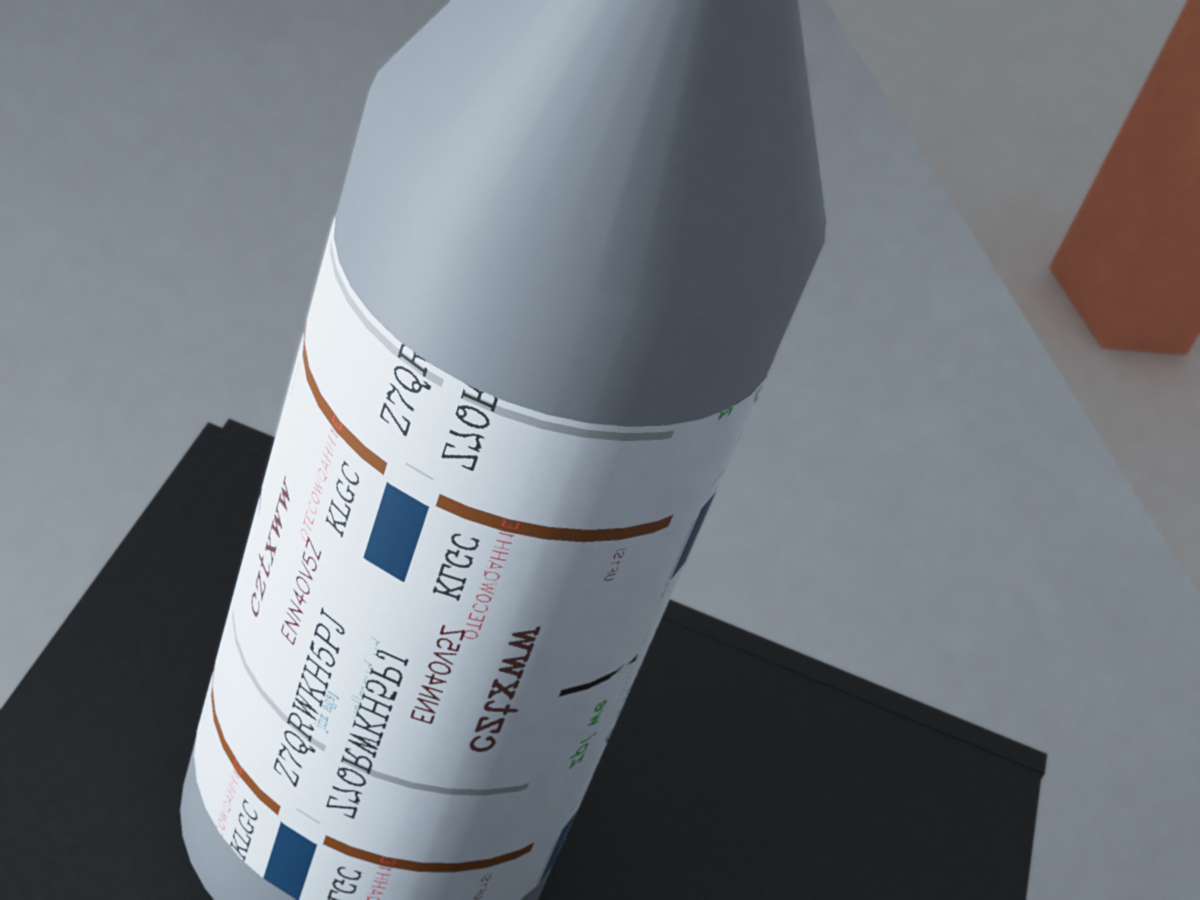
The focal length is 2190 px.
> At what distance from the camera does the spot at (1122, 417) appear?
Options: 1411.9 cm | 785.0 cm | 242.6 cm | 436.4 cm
242.6 cm
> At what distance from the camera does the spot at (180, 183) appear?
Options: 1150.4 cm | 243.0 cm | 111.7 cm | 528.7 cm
111.7 cm
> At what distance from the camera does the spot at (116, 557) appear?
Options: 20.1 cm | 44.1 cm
44.1 cm
